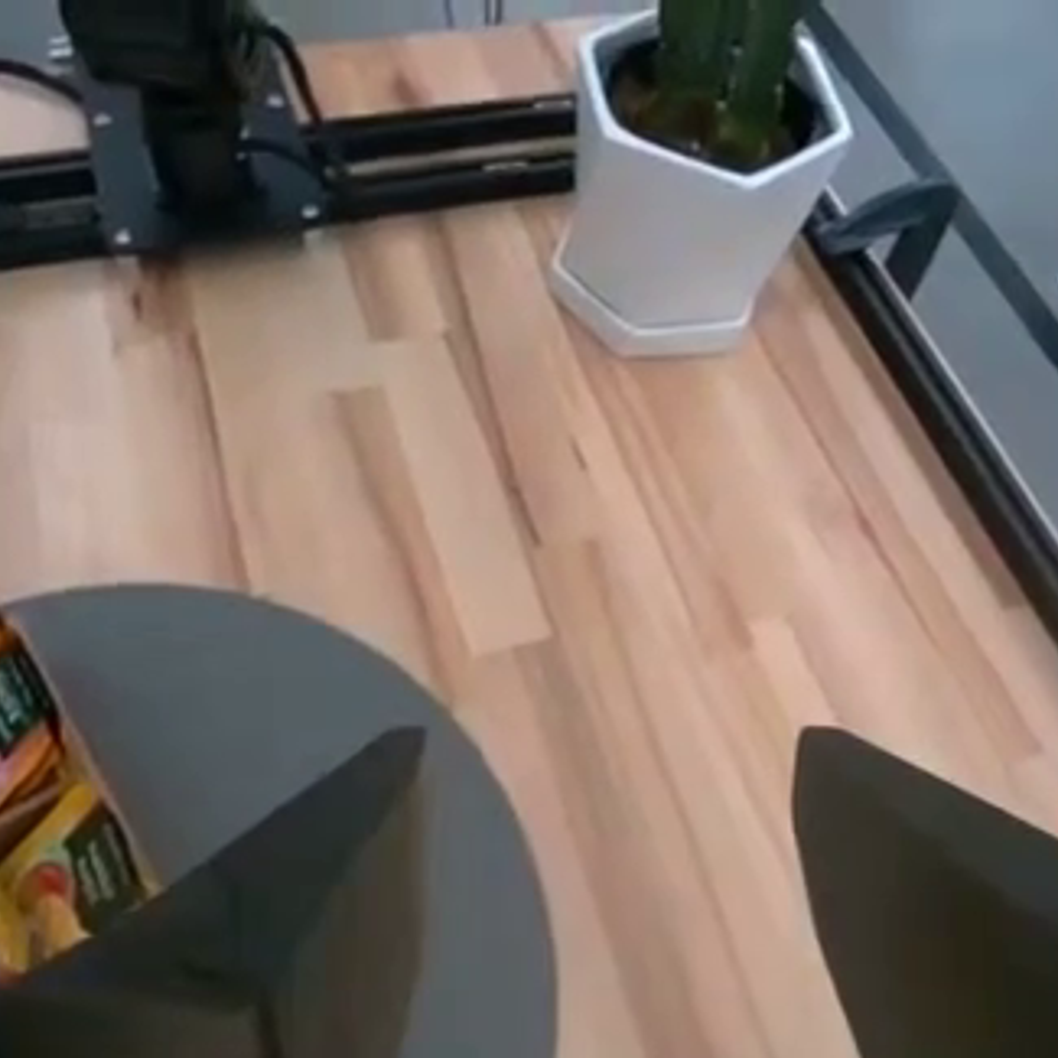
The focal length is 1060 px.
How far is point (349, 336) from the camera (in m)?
0.602
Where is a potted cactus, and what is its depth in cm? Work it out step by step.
Pixel: (711, 112)
Edge pixels: (578, 160), (817, 191)
Size in pixels = sqrt((817 - 578)**2 + (191 - 160)**2) = 241 px
Physical size ~ 12.1 cm
Depth = focal length * physical size / size in pixels = 1060 * 12.1 / 241 = 53.2 cm
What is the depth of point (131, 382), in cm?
57.0
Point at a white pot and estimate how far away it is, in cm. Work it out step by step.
Pixel: (682, 226)
Edge pixels: (576, 176), (812, 207)
Size in pixels = sqrt((812 - 576)**2 + (207 - 176)**2) = 238 px
Physical size ~ 12.2 cm
Depth = focal length * physical size / size in pixels = 1060 * 12.2 / 238 = 54.3 cm
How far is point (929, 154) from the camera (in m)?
2.111
